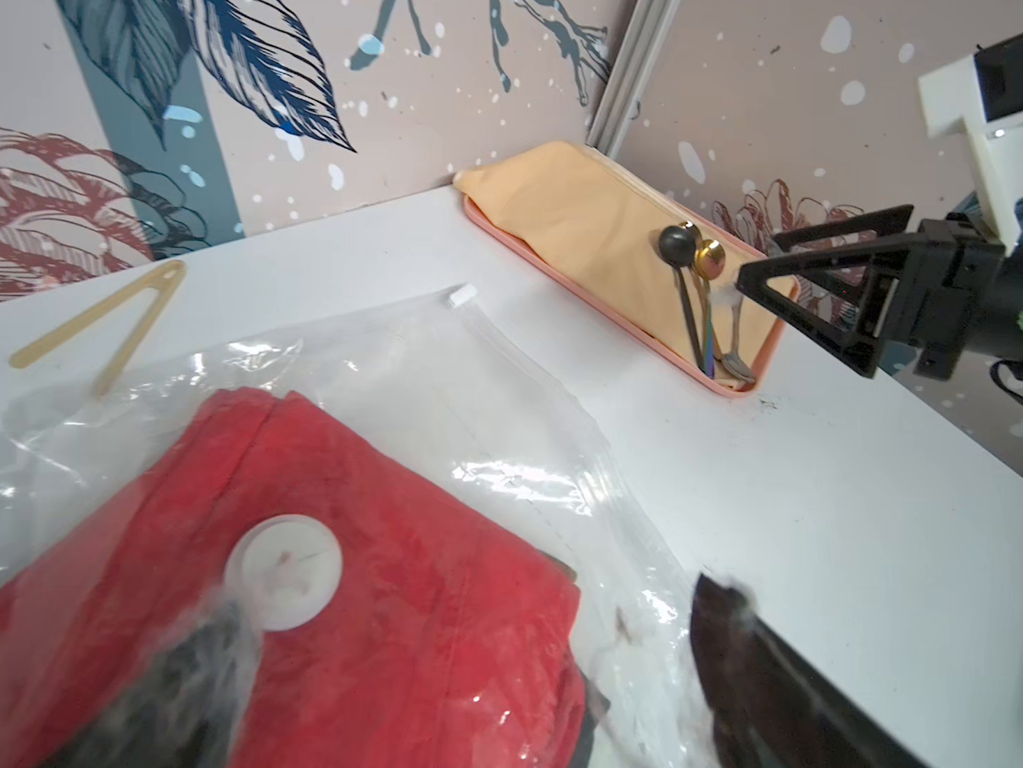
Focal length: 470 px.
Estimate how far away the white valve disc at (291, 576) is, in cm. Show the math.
Actual size ≈ 5.3 cm
Endpoints: (252, 528), (320, 611)
Apparent size = √((320 - 252)² + (611 - 528)²) = 107 px
Depth = focal length · actual size / apparent size = 470 · 5.3 / 107 = 23.3 cm
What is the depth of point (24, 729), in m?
0.18
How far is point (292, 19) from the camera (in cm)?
43.0
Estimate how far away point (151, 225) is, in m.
0.45
